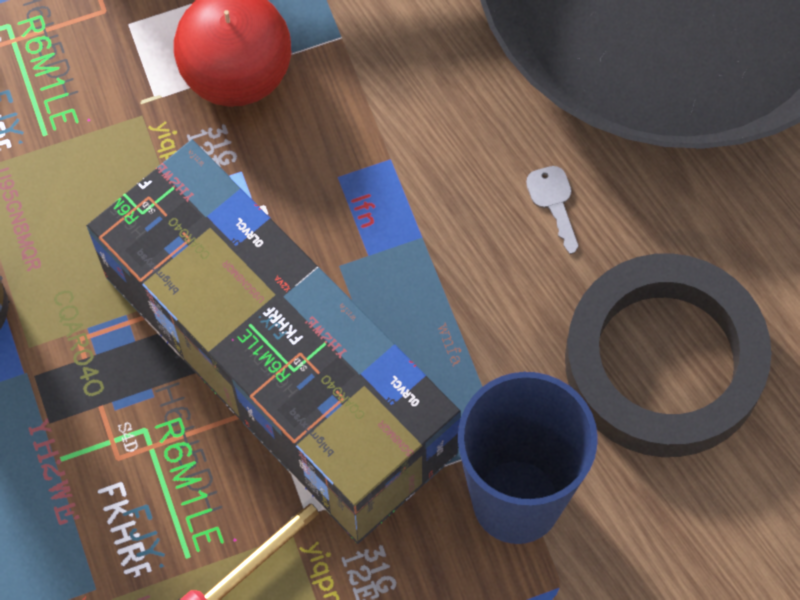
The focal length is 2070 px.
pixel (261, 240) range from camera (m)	1.085
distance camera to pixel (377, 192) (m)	1.178
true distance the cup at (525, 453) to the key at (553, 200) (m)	0.155
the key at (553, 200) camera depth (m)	1.173
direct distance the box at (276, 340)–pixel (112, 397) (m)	0.122
